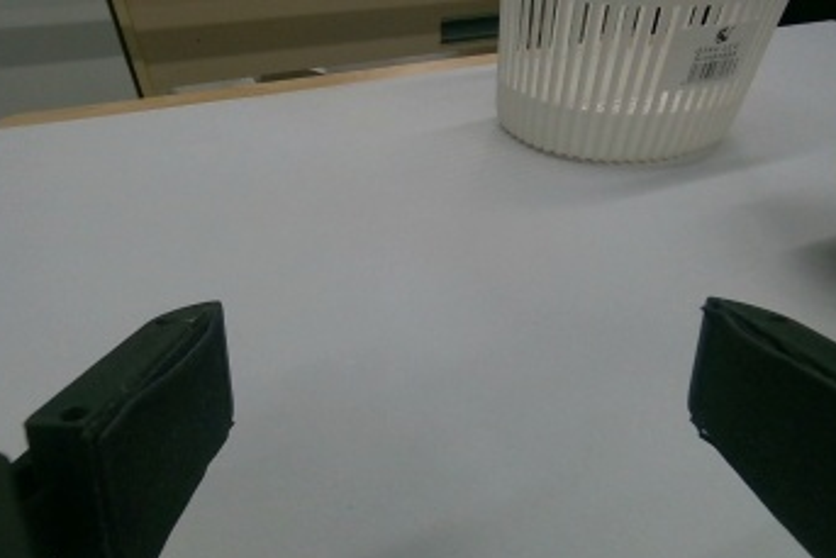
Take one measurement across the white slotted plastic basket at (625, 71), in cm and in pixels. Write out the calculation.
Physical size: about 13.6 cm
Edge pixels: (498, 81), (749, 81)
Apparent size = 749 - 498 = 251 px
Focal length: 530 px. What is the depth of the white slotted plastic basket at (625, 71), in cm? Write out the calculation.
Depth = focal length * physical size / apparent size = 530 * 13.6 / 251 = 28.7 cm
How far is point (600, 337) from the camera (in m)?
0.193
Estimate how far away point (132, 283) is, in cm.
22.0
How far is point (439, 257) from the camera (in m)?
0.234
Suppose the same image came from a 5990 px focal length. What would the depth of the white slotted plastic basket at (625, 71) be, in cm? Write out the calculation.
Depth = focal length * physical size / apparent size = 5990 * 13.6 / 251 = 324.6 cm
